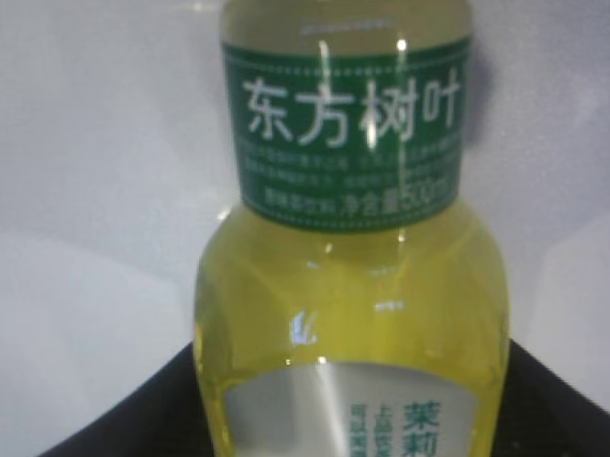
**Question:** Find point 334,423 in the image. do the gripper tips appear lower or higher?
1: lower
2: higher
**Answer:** 2

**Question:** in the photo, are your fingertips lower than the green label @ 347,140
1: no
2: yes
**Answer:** 2

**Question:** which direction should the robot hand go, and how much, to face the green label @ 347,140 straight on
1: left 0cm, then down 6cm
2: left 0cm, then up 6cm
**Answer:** 2

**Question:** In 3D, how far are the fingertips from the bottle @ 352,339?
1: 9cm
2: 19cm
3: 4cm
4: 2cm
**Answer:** 3

